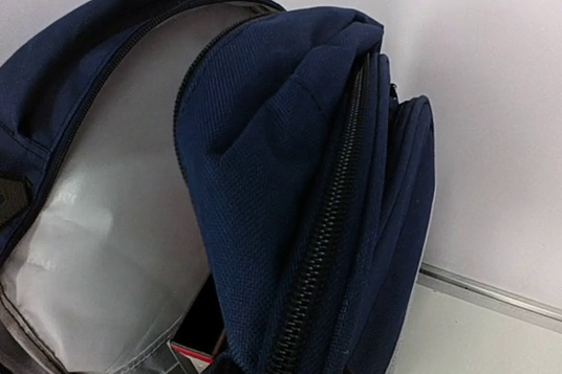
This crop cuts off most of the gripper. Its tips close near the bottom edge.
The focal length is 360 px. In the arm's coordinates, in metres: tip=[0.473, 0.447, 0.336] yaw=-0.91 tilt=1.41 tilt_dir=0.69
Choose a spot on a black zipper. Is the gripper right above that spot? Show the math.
Black zipper: pixel (317, 263)
Going straight down, the gripper lands at: (298, 371)
Error right in the picture ≈ 0.011 m
Error up in the picture ≈ 0.013 m
Picture right, in the arm's axes = (cos(yaw), sin(yaw)) = (cos(-0.91), sin(-0.91)) = (0.614, -0.790)
Picture up, in the arm's axes = (-sin(yaw), cos(yaw)) = (0.790, 0.614)
Move = error right × picture right + error up × picture up = 0.011 × (0.614, -0.790) + 0.013 × (0.790, 0.614) = (0.017, -0.001) m
Goal = tip + move = (0.473, 0.447) + (0.017, -0.001) = (0.490, 0.446) m
Distance to move = √(0.017² + (-0.001)²) = 0.017 m
Lined up (within 0.02 m)? 0.017 < 0.02, so yes
